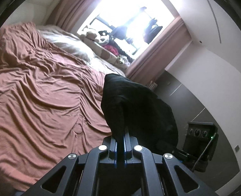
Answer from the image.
the point at (40, 94)–the light duvet located at (67, 41) distance - 829mm.
the point at (127, 156) depth from viewpoint - 73mm.
the wrinkled rust-brown sheet located at (38, 90) distance to camera - 353mm.
depth to the light duvet located at (67, 41) - 856mm.
deeper object, the grey wardrobe located at (190, 95) vs the point at (40, 94) - The grey wardrobe located at (190, 95).
camera proximity the point at (170, 37) vs the point at (164, 72) - The point at (170, 37).
